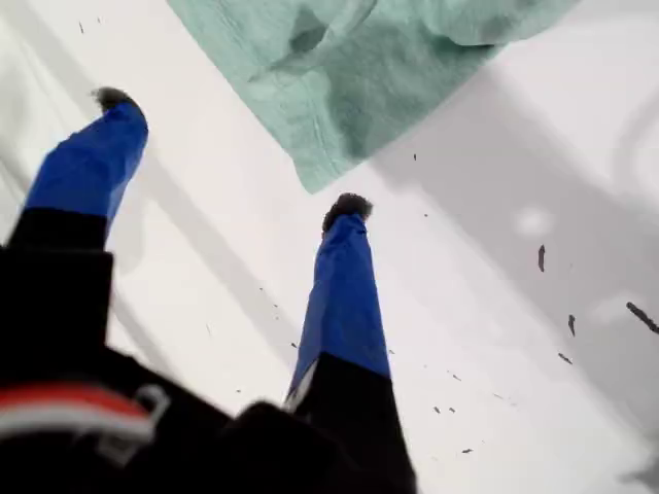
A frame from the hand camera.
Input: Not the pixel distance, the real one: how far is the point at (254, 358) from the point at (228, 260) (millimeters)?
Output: Roughly 73 mm
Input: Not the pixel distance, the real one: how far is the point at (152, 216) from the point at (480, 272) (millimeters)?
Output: Roughly 214 mm
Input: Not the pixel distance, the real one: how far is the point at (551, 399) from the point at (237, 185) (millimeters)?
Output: Roughly 183 mm
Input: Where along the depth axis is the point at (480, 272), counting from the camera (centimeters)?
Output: Roughly 21.1 cm
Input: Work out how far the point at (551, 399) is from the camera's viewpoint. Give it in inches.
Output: Roughly 8.8 in
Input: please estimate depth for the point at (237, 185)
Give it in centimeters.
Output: Roughly 26.9 cm
